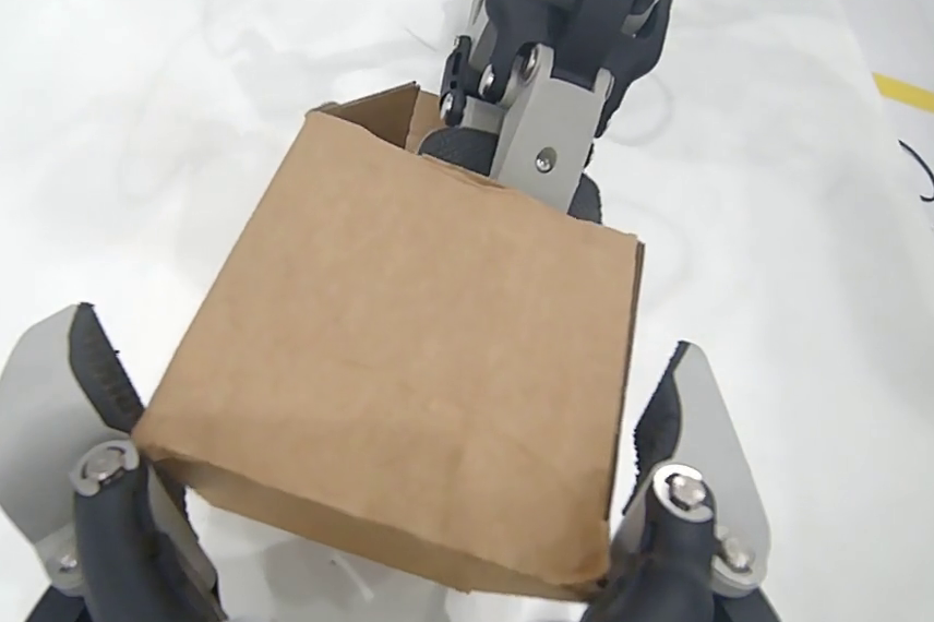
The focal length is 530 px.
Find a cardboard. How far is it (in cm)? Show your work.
Position in the image: (395, 377)
Endpoints: (234, 251), (613, 462)
Span in pixels = sqrt((613 - 234)^2 + (462 - 251)^2) = 434 px
Real span ≈ 8.0 cm
Distance = focal length * real span / span in pixels = 530 * 8.0 / 434 = 9.8 cm
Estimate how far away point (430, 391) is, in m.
0.09
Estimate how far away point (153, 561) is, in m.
0.07
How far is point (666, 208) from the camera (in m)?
0.24
